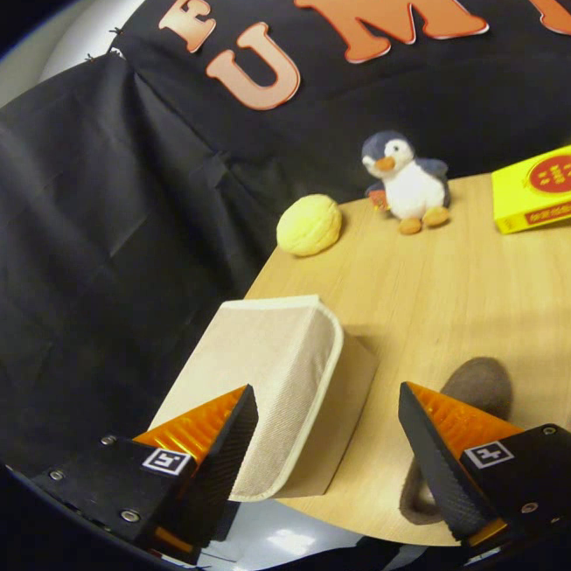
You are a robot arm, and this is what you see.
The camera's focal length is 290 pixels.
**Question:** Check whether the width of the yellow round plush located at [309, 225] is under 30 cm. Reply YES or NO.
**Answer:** YES

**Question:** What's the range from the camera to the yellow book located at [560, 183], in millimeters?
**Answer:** 325

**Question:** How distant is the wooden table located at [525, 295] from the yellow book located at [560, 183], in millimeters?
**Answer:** 226

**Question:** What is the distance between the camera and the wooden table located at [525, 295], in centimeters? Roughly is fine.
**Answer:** 34

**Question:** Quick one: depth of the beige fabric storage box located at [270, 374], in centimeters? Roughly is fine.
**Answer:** 26

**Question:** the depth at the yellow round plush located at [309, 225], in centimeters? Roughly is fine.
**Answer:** 67

